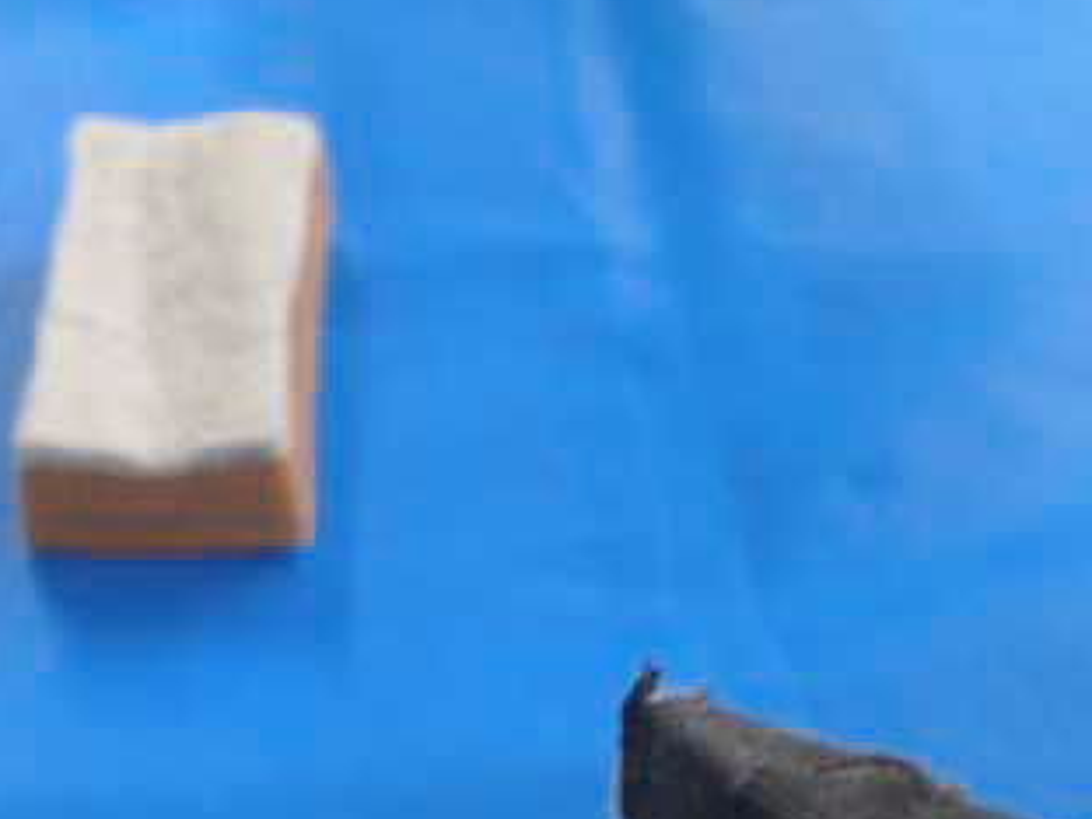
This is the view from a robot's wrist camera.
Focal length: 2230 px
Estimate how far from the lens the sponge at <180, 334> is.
45.6 cm
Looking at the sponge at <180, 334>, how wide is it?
6.1 cm
